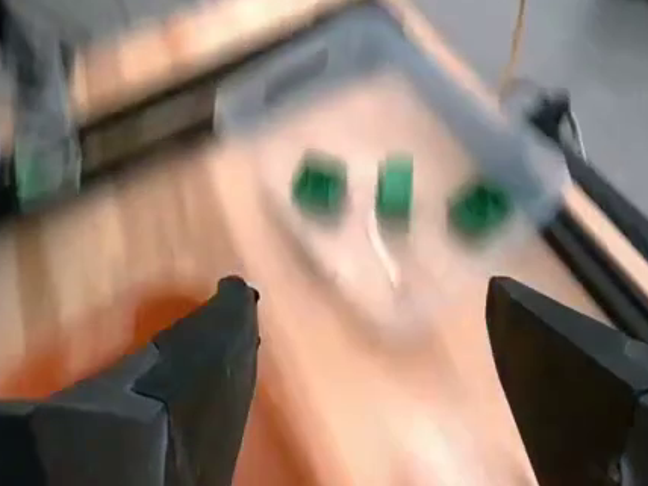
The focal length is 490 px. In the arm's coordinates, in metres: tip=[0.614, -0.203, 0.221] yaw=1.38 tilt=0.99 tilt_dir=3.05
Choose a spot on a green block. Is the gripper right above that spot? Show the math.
Green block: at (321, 171)
Where the gripper would land: (396, 463)
Gap right in the image ~ -0.038 m
Gap up in the image ~ 0.186 m
Image right, in the arm's axes = (cos(yaw), sin(yaw)) = (cos(1.38), sin(1.38)) = (0.190, 0.982)
Image up, in the arm's axes = (-sin(yaw), cos(yaw)) = (-0.982, 0.190)
Move = gap right * image right + gap up * image up = -0.038 * (0.190, 0.982) + 0.186 * (-0.982, 0.190) = (-0.190, -0.002) m
New position = tip + move = (0.614, -0.203) + (-0.190, -0.002) = (0.424, -0.205) m
Length of the move = sqrt((-0.190)**2 + (-0.002)**2) = 0.190 m
Lined up (within 0.02 m)? 0.190 >= 0.02, so no
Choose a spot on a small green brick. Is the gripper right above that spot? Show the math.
Small green brick: at (395, 174)
Where the gripper would land: (396, 463)
Gap right in the image ~ 0.014 m
Gap up in the image ~ 0.171 m
Image right, in the arm's axes = (cos(yaw), sin(yaw)) = (cos(1.38), sin(1.38)) = (0.190, 0.982)
Image up, in the arm's axes = (-sin(yaw), cos(yaw)) = (-0.982, 0.190)
Move = gap right * image right + gap up * image up = 0.014 * (0.190, 0.982) + 0.171 * (-0.982, 0.190) = (-0.165, 0.046) m
New position = tip + move = (0.614, -0.203) + (-0.165, 0.046) = (0.449, -0.157) m
Length of the move = sqrt((-0.165)**2 + 0.046**2) = 0.171 m
Lined up (within 0.02 m)? 0.171 >= 0.02, so no
